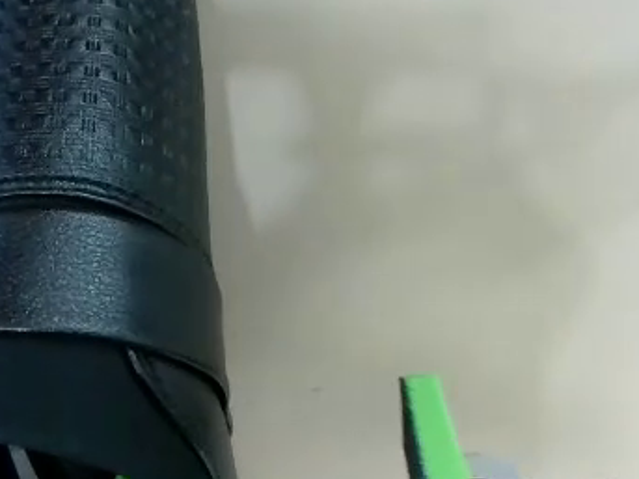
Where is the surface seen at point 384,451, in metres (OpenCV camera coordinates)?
(0.022, 0.069, 0.213)

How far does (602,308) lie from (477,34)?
9.8 centimetres

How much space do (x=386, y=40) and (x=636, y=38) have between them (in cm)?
8.2

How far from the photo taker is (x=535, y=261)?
20.5 centimetres

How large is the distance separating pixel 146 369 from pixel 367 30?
120mm

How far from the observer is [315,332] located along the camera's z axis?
0.662ft

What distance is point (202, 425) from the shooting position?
111 millimetres

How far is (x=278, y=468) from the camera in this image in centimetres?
21.1

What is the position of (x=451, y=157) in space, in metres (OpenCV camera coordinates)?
(0.039, -0.024, 0.195)

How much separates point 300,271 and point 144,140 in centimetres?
8.3

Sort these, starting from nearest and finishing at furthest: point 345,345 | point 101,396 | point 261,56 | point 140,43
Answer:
1. point 101,396
2. point 140,43
3. point 261,56
4. point 345,345

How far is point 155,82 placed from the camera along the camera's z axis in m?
0.130

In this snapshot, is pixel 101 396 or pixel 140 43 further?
pixel 140 43

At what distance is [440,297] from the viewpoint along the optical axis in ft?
0.668

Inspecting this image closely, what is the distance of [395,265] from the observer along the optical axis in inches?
7.88

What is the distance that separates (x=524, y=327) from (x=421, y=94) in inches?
3.17

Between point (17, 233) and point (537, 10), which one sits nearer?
point (17, 233)

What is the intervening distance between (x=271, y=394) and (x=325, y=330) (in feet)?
0.086

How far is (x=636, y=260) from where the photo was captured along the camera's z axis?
20.9 centimetres

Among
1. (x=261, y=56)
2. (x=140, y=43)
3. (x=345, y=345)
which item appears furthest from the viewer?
(x=345, y=345)

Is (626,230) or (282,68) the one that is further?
(626,230)

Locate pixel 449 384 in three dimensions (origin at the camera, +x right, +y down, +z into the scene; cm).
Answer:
(4.2, 4.6, 21.1)

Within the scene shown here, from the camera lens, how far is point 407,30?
0.186 m
